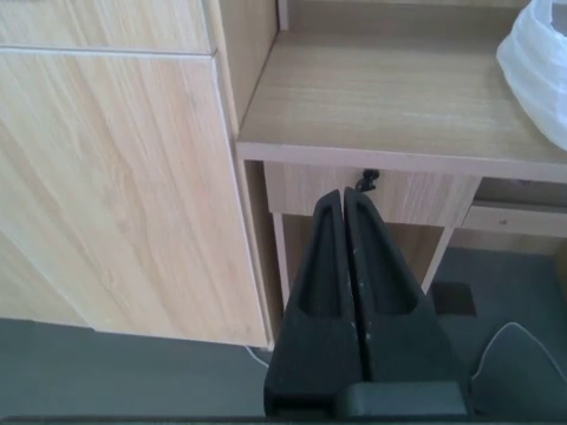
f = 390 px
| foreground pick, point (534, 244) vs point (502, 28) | point (502, 28) |
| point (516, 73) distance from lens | 48 centimeters |
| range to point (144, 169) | 53 centimeters |
